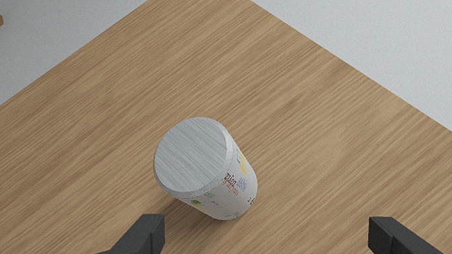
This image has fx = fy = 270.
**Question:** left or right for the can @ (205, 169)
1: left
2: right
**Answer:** 1

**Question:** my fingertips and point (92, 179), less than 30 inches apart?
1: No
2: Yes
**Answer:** 2

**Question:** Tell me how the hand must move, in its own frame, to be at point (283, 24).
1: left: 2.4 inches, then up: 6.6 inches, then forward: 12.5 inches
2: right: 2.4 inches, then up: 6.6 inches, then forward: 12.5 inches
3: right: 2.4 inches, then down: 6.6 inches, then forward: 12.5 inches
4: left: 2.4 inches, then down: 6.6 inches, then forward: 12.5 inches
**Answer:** 2

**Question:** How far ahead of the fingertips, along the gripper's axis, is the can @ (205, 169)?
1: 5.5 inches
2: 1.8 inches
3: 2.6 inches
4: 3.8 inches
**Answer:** 4

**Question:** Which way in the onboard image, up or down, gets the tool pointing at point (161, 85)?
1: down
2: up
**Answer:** 2

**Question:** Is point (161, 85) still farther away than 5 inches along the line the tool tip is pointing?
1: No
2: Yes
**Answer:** 2

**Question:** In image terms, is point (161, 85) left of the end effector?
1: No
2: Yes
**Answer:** 2

